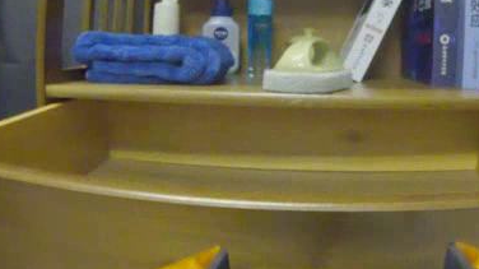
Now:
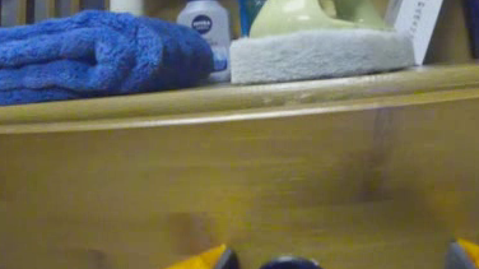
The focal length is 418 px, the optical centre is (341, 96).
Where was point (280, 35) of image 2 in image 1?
[289, 72]
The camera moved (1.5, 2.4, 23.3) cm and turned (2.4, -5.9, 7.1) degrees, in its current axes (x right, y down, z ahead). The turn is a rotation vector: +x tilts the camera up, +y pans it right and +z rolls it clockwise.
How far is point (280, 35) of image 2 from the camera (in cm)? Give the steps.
In image 1: (289, 72)
Lens distortion: too large to triangulate
Estimated depth ≈ 17.5 cm
